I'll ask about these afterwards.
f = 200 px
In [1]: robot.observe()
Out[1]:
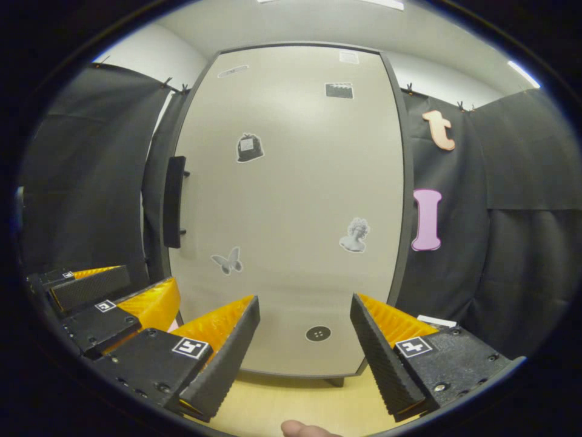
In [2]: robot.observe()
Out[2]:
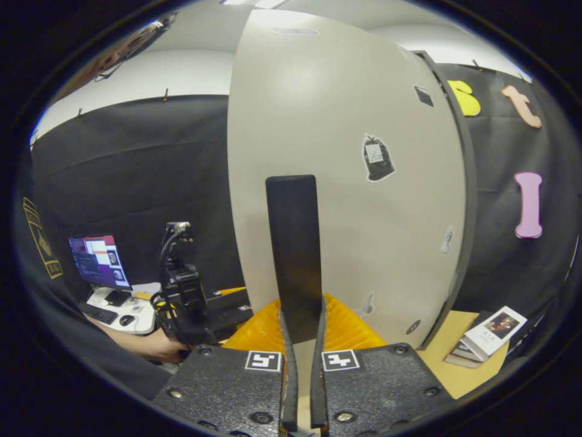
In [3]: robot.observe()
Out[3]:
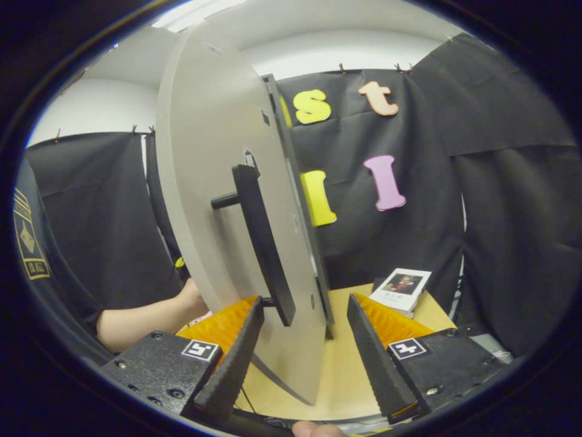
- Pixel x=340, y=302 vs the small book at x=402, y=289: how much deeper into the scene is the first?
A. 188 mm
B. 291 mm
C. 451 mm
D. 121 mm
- A.
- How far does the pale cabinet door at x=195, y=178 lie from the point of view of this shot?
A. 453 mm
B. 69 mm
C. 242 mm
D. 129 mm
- D.
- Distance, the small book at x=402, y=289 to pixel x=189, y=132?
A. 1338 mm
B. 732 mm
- B.
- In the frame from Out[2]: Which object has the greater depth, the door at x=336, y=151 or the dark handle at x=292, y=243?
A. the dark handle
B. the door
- B.
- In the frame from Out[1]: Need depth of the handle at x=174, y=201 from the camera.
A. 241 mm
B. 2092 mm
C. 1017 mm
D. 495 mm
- A.
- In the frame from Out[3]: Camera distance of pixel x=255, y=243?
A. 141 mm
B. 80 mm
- A.
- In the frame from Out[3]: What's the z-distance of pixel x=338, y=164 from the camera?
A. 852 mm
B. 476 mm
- A.
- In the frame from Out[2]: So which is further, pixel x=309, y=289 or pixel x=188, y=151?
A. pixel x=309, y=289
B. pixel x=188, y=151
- B.
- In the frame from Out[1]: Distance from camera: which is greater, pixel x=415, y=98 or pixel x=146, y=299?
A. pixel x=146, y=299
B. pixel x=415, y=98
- B.
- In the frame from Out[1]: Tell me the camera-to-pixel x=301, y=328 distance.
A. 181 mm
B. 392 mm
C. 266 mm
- C.
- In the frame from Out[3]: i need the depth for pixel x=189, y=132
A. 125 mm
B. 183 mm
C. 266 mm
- A.
